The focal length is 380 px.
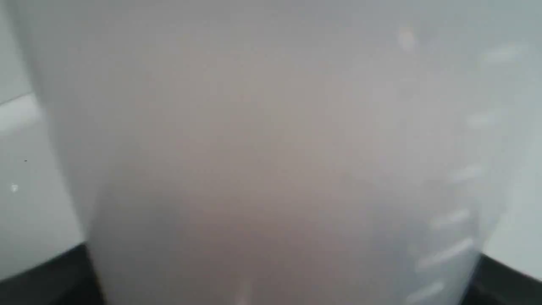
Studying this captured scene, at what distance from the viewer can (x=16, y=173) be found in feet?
0.703

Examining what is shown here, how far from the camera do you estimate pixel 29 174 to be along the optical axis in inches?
8.41

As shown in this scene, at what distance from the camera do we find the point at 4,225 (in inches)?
7.19

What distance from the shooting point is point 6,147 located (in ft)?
0.754

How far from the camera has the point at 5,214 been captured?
0.189 m

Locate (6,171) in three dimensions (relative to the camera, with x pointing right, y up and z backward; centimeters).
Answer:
(-15.0, -1.6, -21.4)

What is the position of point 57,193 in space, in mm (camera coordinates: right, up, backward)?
(-115, -27, -205)

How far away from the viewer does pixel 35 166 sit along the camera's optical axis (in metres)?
0.220

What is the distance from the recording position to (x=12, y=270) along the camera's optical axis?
0.162m

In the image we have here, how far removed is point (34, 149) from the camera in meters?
0.230

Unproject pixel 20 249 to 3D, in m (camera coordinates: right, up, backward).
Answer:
(-0.114, -0.048, -0.172)

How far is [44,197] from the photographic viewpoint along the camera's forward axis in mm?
201
